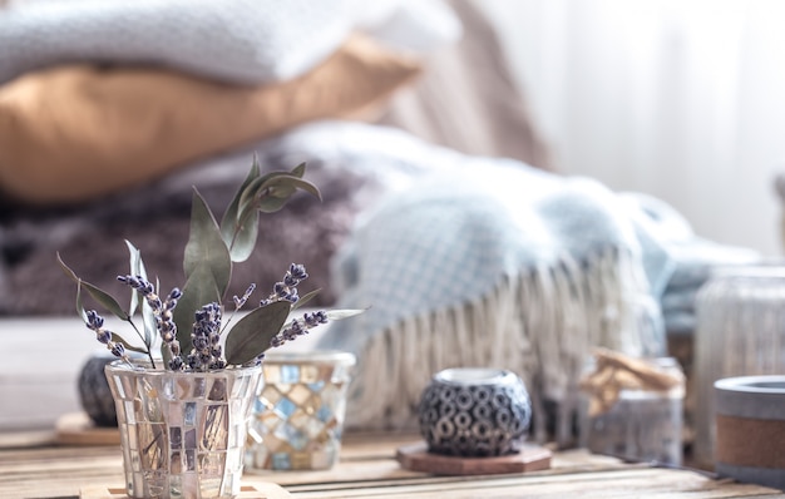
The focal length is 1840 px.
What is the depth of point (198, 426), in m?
1.206
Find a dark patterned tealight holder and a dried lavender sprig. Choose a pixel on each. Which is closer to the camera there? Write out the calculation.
Dark patterned tealight holder: at (474, 425), depth ≈ 140.7 cm
Dried lavender sprig: at (161, 315), depth ≈ 119.6 cm
Compare the depths: 119.6 < 140.7
Answer: dried lavender sprig
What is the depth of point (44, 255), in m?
2.012
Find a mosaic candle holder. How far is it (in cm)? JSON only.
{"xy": [300, 410], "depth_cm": 141.6}
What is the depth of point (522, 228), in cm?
166.6
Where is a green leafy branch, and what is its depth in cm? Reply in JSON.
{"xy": [216, 271], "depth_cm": 124.3}
